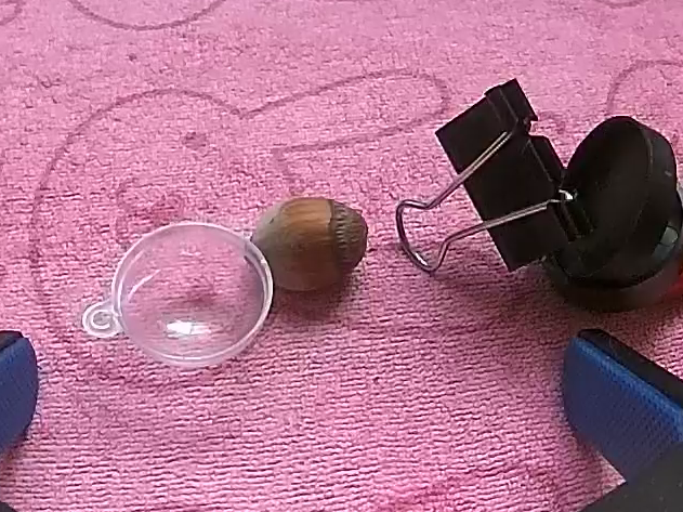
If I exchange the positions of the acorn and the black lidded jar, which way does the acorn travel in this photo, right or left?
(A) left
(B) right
B

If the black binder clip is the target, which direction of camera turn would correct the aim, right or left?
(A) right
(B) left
A

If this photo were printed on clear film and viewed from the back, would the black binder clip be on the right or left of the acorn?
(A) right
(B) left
B

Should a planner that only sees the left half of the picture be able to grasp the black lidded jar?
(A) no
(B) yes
A

